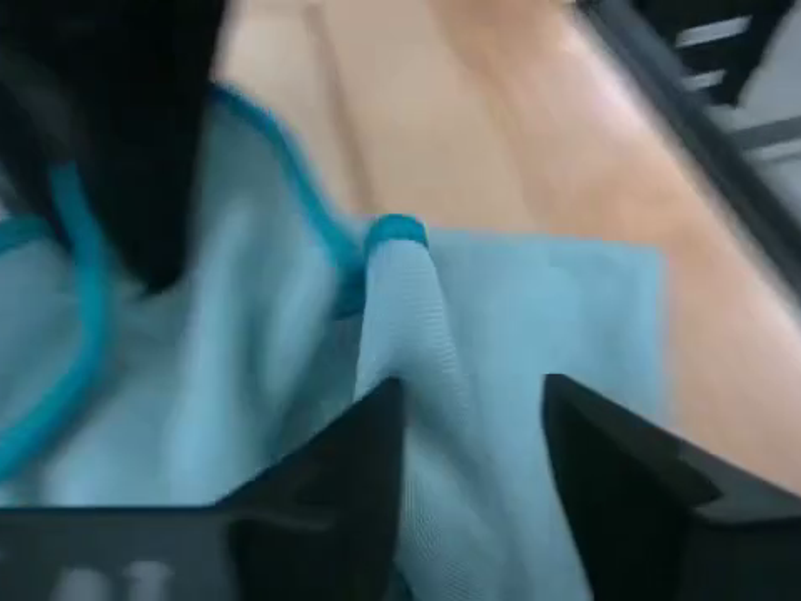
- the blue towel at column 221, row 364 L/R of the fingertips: Left
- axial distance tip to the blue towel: 2.1 cm
